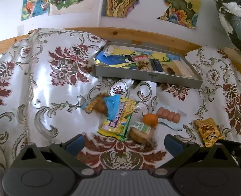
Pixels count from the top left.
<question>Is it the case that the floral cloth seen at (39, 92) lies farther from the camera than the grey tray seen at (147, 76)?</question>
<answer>No.</answer>
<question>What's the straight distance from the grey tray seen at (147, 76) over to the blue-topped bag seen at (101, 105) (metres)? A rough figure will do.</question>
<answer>Estimated: 0.17 m.</answer>
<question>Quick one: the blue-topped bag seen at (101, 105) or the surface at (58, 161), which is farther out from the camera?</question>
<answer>That's the blue-topped bag seen at (101, 105).</answer>
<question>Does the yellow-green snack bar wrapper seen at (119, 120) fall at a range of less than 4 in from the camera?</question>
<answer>No.</answer>
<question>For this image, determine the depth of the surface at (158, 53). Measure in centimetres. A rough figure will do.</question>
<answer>It's about 55 cm away.</answer>
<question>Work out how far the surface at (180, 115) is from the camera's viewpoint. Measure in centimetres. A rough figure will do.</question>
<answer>Close to 30 cm.</answer>
